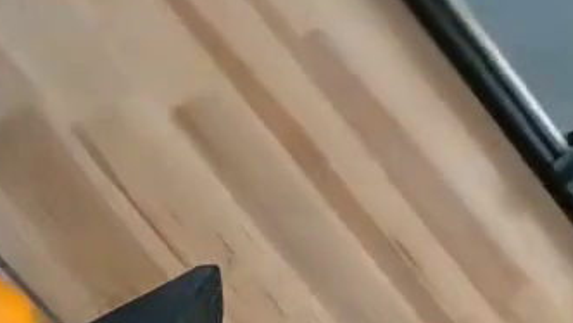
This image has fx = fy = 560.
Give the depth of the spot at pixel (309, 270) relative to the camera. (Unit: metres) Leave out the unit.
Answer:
0.338
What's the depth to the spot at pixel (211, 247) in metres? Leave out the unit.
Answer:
0.329
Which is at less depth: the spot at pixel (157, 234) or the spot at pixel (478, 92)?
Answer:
spot at pixel (157, 234)
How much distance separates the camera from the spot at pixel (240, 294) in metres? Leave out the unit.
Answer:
0.325
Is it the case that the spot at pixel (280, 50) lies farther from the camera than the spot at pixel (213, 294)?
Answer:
yes
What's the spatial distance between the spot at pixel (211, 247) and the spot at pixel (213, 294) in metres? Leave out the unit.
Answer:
0.228
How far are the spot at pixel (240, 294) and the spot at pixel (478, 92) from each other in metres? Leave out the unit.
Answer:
0.219
